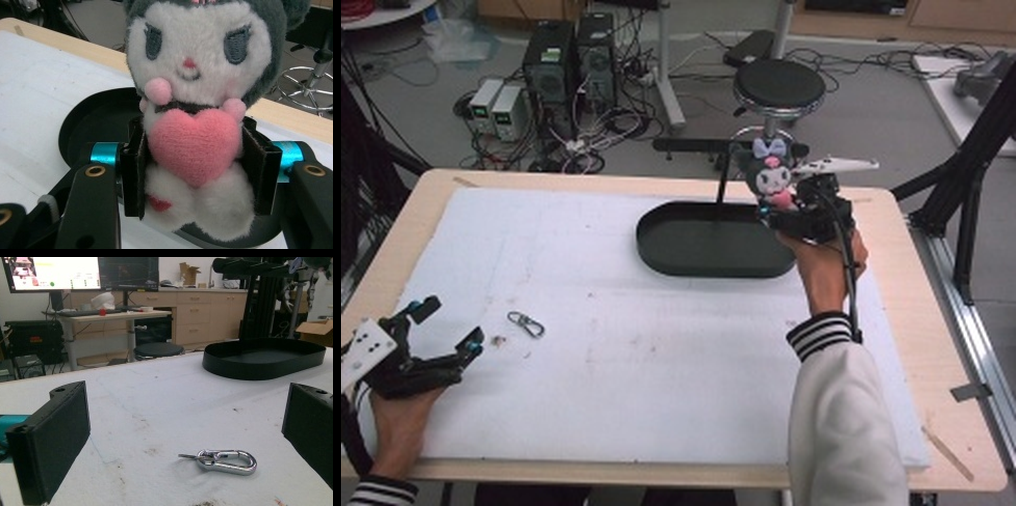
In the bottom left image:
the clip located at (224, 460) camera range = 0.2 m
the surface at (282, 322) depth (from camera) = 2.8 m
the surface at (303, 335) depth estimate = 2.0 m
the surface at (59, 291) distance from viewpoint = 1.5 m
the surface at (203, 339) range from camera = 3.1 m
